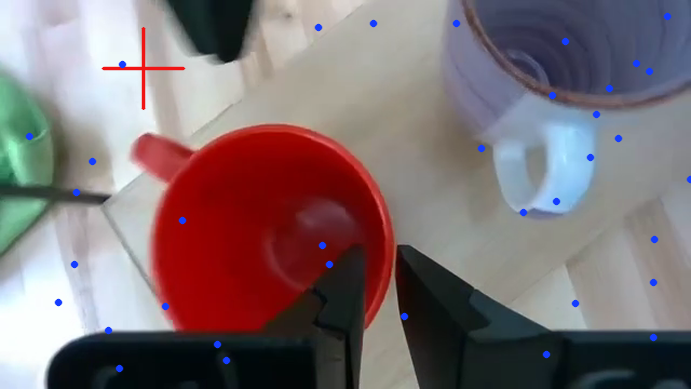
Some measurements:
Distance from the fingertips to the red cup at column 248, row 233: 3.2 in.
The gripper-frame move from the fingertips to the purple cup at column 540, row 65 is 3.9 in right, 2.3 in up and 4.5 in forward.
